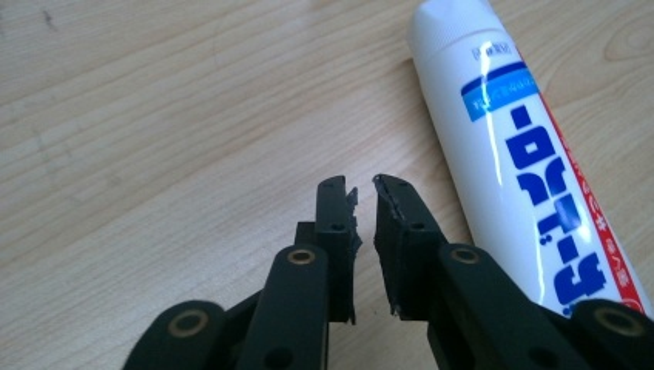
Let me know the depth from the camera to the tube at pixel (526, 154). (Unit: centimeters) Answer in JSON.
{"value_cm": 11.9}

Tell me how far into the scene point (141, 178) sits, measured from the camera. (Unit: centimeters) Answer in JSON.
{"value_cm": 13.9}

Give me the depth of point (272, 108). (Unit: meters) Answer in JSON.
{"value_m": 0.155}

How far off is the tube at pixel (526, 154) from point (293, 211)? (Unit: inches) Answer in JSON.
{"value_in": 3.5}

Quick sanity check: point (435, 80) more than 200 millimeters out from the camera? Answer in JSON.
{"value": false}

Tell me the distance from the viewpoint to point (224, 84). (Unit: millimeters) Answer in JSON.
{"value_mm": 159}

